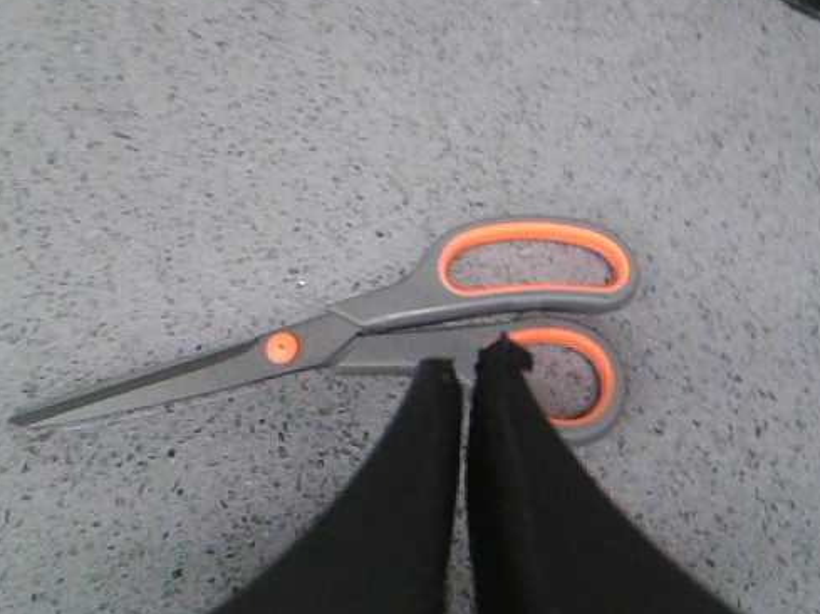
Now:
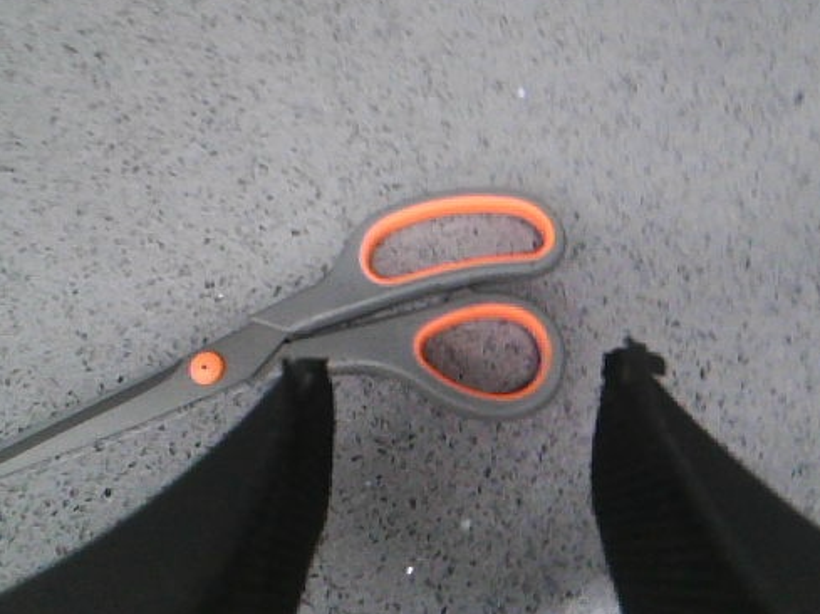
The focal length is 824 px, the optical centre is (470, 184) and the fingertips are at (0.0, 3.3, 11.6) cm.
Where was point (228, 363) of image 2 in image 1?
[303, 346]
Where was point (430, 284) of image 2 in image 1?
[503, 301]
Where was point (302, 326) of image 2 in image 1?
[377, 322]
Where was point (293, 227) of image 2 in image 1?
[377, 229]
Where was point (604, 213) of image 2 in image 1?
[678, 260]
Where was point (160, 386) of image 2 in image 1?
[236, 359]
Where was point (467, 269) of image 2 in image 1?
[540, 292]
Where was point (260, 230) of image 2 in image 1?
[347, 227]
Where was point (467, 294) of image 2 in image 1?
[536, 316]
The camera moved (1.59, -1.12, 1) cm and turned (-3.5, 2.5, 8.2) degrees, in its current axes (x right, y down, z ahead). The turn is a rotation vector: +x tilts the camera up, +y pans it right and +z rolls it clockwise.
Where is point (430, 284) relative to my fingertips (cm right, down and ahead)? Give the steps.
Match in image 1: (503, 301)
Lens distortion: small
Corrected for the turn = (503, 301) rotated by (3.5, -2.5, -8.2) degrees = (480, 247)
Parallax in x = 480 - 430 = 50 px
Pixels from centre = 480 - 470 = 10 px
Depth = (focal length * move right - pixels from centre * move ahead) / parallax = (824 * 1.59 - 10 * 1) / 50 = (1310.16 - 10) / 50 = 1300.16 / 50 = 26.0 cm
Right of the camera = (x - centre x) * depth / focal length = (430 - 470) * 26.0 / 824 = -1.3 cm
Down from the camera = (y - centre y) * depth / focal length = (284 - 184) * 26.0 / 824 = 3.2 cm
Offset = (right, down, depth) - fingertips = (-1.3, 3.2, 26.0) - (0.0, 3.3, 11.6) = (-1.3, -0.1, 14.4) cm
If I closed now, would that point be between the fingertips? no
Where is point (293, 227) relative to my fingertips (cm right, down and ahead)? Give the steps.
Match in image 1: (377, 229)
Lens distortion: small
Corrected for the turn = (377, 229) rotated by (3.5, -2.5, -8.2) degrees = (345, 194)
Parallax in x = 345 - 293 = 52 px
Pixels from centre = 345 - 470 = -125 px
Depth = (focal length * move right - pixels from centre * move ahead) / parallax = (824 * 1.59 - (-125) * 1) / 52 = (1310.16 - (-125)) / 52 = 1435.16 / 52 = 27.6 cm
Right of the camera = (x - centre x) * depth / focal length = (293 - 470) * 27.6 / 824 = -5.9 cm
Down from the camera = (y - centre y) * depth / focal length = (227 - 184) * 27.6 / 824 = 1.4 cm
Offset = (right, down, depth) - fingertips = (-5.9, 1.4, 27.6) - (0.0, 3.3, 11.6) = (-5.9, -1.9, 16.0) cm
If I closed now, would that point be between the fingertips? no
